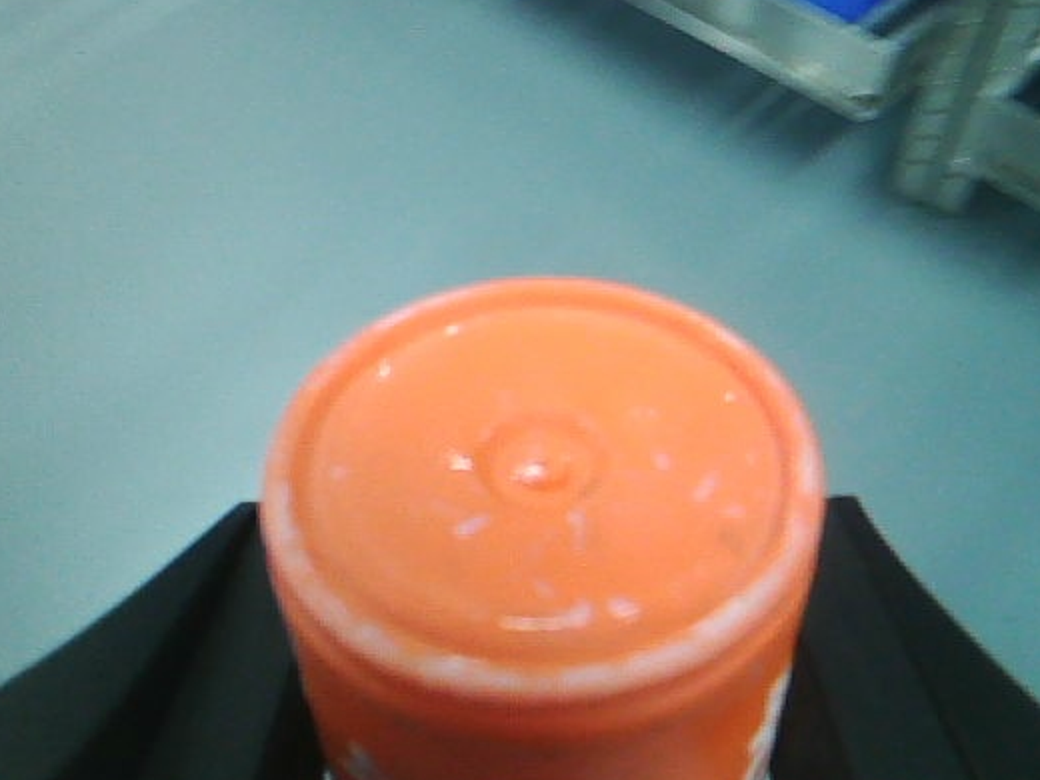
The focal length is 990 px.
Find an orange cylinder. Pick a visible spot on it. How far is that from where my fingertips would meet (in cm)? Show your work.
Where the fingertips would meet: pixel (532, 528), depth ≈ 12.0 cm
Orange cylinder: pixel (543, 507), depth ≈ 8.6 cm
Ahead = object depth - fingertip depth = 8.6 - 12.0 = -3.4 cm
Right of the fingertips ≈ 0.1 cm
Down from the fingertips ≈ -1.0 cm
Straight-line distance = √(ahead² + right² + down²) = √((-3.4)² + 0.1² + (-1.0)²) = 3.5 cm
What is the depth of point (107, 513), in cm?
126.5
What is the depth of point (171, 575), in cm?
10.0
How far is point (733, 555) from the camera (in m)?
0.08
